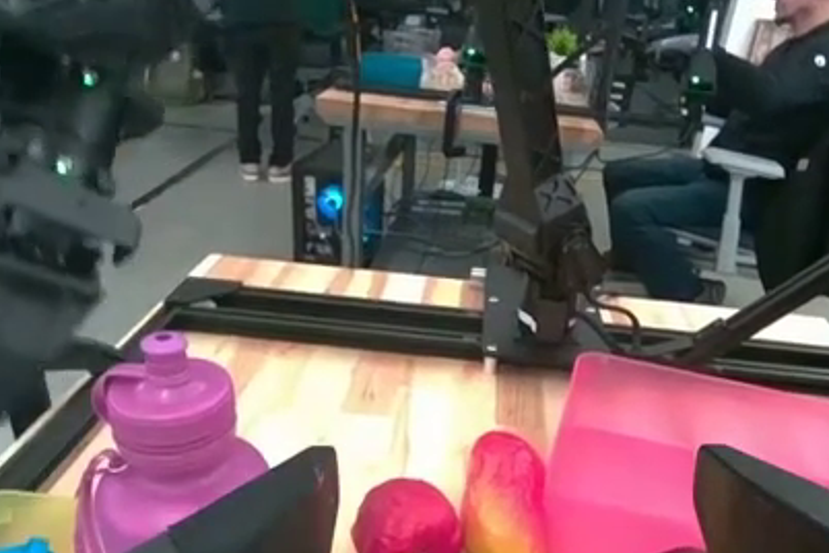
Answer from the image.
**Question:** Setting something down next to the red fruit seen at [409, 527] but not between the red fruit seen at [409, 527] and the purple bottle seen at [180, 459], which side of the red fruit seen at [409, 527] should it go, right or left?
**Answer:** Right.

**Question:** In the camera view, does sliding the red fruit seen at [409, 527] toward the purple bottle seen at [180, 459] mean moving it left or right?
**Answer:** Left.

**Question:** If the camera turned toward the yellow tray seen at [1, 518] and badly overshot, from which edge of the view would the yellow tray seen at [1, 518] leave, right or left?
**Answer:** Right.

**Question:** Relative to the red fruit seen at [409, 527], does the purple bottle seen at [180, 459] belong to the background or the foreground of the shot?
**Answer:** The foreground.

